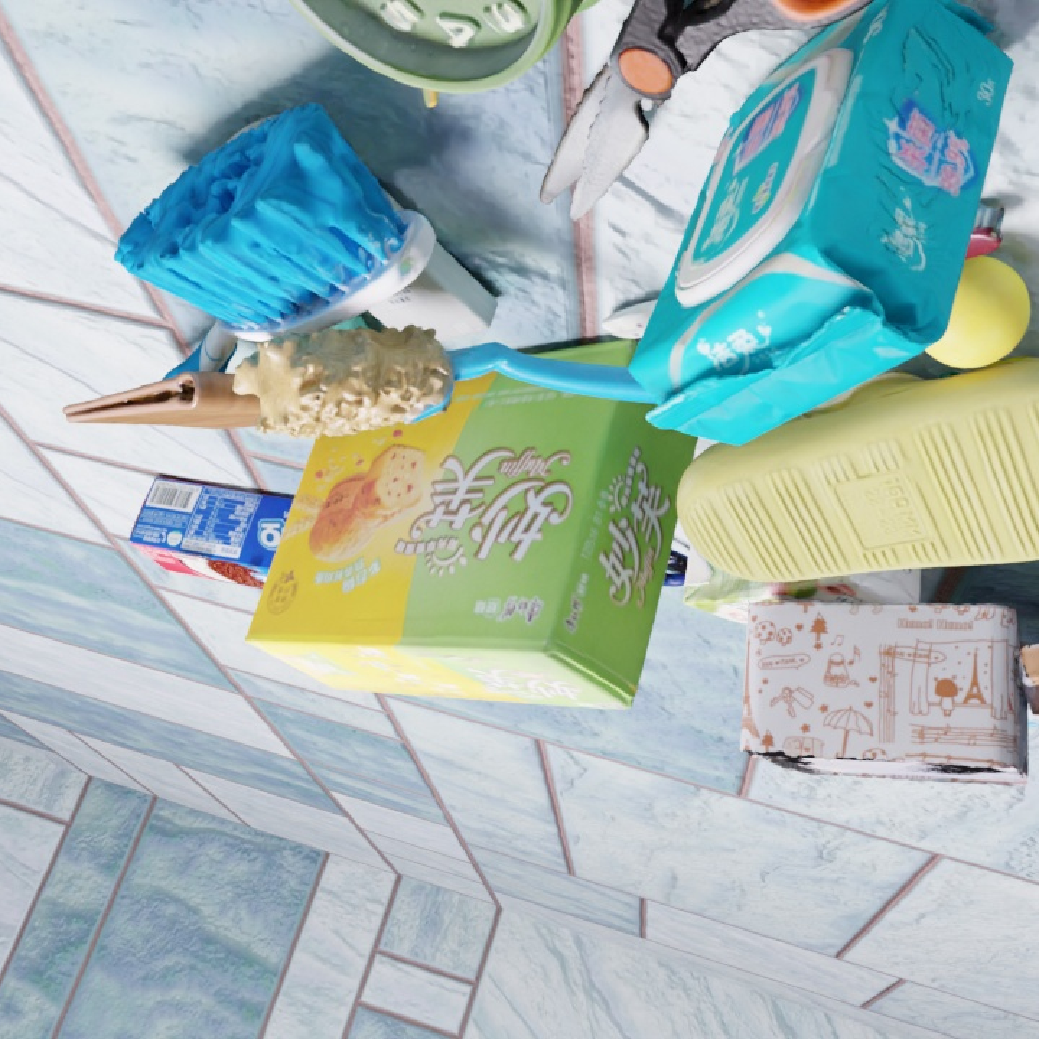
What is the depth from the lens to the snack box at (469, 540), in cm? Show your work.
Edges: (280, 540), (672, 540)
True size across the view ≈ 19.5 cm
Size in pixels = 672 − 280 = 392 px
Focal length ≈ 1320 px
Distance from the camera = focal length × true size ÷ size in pixels = 1320 × 19.5 ÷ 392 = 65.7 cm
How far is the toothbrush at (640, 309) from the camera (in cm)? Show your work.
Edges: (606, 332), (1003, 218)
True size across the view ≈ 16.2 cm
Size in pixels = √((1003 − 606)² + (332 − 218)²) = 413 px
Distance from the camera = focal length × true size ÷ size in pixels = 1320 × 16.2 ÷ 413 = 51.8 cm
